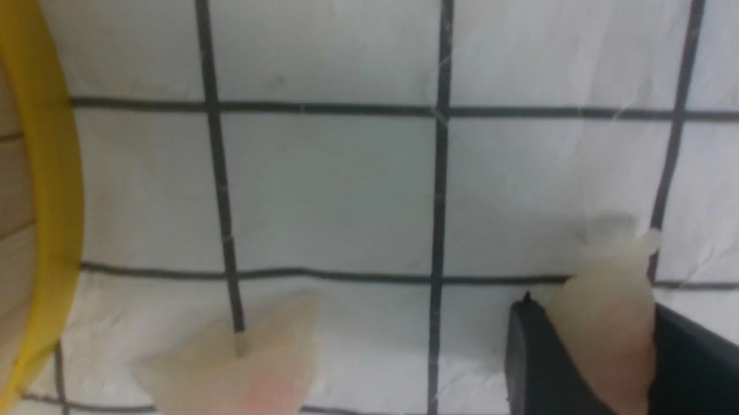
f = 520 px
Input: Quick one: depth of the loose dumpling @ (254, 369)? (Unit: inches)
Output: 4.8 in
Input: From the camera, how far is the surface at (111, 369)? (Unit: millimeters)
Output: 136 mm
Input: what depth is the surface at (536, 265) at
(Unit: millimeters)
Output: 122 mm
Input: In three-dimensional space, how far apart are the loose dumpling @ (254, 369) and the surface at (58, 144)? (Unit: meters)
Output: 0.065 m
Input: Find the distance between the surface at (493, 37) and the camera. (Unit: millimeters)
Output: 107 mm
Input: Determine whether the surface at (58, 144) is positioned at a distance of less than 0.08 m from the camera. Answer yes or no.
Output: no
